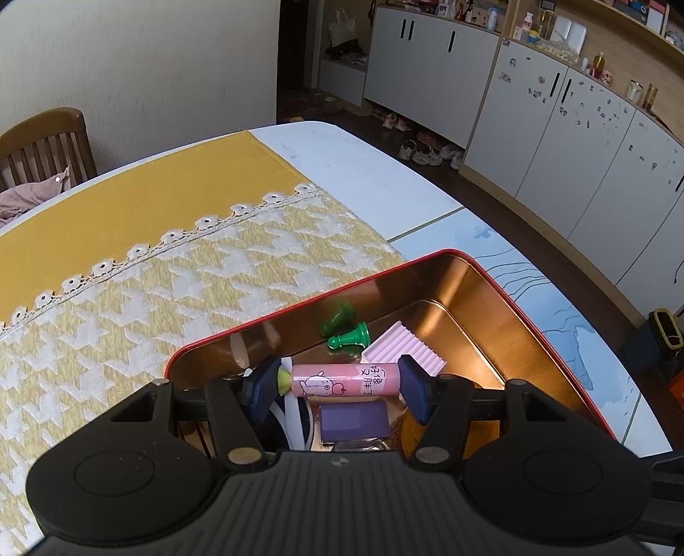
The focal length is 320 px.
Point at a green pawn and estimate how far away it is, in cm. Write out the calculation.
Location: (348, 338)
Endpoints: (334, 349), (368, 332)
Size in the image = √((368 - 334)² + (349 - 332)²) = 38 px
Actual size ≈ 2.4 cm
Depth = focal length · actual size / size in the image = 320 · 2.4 / 38 = 20.2 cm
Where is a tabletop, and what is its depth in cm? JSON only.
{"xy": [342, 150], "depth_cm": 38.7}
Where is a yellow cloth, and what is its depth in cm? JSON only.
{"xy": [170, 240], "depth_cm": 25.1}
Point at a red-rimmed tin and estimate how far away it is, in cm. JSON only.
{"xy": [504, 295], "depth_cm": 16.9}
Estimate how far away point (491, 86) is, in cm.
139.8
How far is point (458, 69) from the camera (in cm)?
150.0
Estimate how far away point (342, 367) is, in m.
0.145
